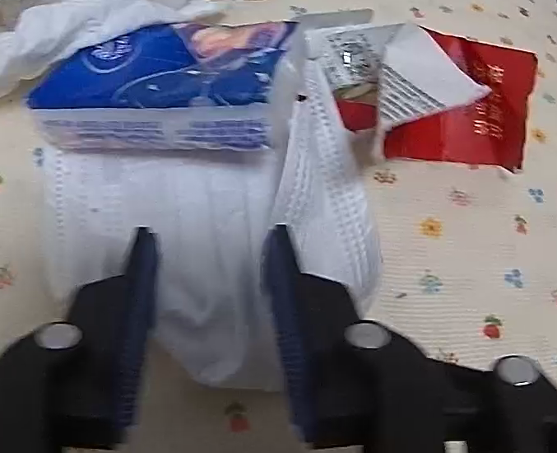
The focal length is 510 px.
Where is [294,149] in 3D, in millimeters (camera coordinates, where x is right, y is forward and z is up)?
(4, 131, 20)

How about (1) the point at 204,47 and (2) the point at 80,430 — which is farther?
(1) the point at 204,47

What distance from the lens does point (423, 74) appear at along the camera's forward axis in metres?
0.143

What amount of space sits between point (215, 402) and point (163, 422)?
1.4 cm

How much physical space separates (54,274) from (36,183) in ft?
0.106

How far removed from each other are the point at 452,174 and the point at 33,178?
0.140 meters

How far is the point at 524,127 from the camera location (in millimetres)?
161

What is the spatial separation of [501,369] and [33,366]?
0.244ft

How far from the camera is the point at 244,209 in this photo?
0.416 feet

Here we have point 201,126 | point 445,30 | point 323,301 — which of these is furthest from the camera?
point 445,30

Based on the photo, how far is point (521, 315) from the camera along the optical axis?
0.152 metres

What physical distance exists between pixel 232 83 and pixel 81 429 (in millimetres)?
87

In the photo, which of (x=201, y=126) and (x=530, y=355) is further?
(x=530, y=355)

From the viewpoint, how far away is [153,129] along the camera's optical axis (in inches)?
4.89

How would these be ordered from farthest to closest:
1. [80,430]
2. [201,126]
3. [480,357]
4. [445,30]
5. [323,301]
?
[445,30] → [480,357] → [201,126] → [323,301] → [80,430]

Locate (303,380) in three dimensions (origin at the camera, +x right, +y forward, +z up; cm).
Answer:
(0.4, 8.0, -2.5)

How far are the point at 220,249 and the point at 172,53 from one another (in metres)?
0.057

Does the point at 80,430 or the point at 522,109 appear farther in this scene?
the point at 522,109

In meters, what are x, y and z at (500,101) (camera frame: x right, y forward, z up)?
(0.079, 0.161, 0.039)

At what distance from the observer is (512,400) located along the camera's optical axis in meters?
0.070

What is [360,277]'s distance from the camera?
0.442 ft

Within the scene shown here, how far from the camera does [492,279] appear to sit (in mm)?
157

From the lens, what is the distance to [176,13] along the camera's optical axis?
0.535 ft
